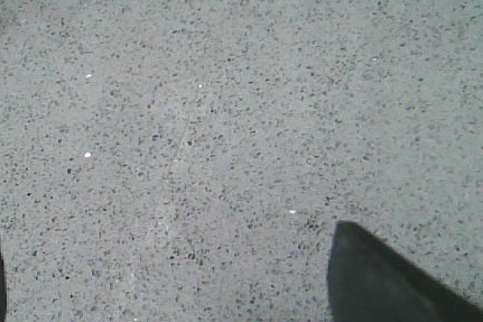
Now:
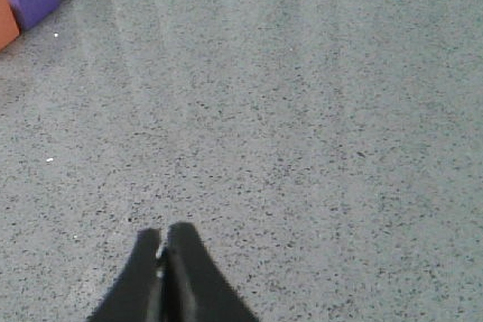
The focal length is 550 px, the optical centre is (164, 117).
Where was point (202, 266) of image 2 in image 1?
on the gripper
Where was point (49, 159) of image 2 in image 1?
[88, 76]
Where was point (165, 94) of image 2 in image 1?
out of view
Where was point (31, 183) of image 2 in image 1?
[76, 108]
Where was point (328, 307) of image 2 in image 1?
[413, 227]
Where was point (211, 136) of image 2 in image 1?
[259, 25]
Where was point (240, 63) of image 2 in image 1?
out of view
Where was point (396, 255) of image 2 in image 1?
[481, 158]
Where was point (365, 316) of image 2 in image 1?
[453, 234]
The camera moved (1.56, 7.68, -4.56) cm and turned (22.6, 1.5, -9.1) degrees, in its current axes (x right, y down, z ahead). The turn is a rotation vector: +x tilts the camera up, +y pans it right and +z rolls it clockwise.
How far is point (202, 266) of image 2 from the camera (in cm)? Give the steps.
In image 1: it moves with the camera, so can't triangulate
Estimated depth ≈ 9.5 cm
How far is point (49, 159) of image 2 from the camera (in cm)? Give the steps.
In image 1: (88, 76)
Lens distortion: small
With the camera's turn undone = (88, 76) rotated by (-22.6, -1.5, 9.1) degrees = (59, 285)
Shift in y = 285 − 159 = 126 px
Pixels from centre = 285 − 117 = 168 px
Depth = (focal length × move down − pixels from centre × move ahead) / shift = (550 × 7.68 − 168 × (-4.56)) / 126 = (4224 − (-766.08)) / 126 = 4990.08 / 126 = 39.6 cm
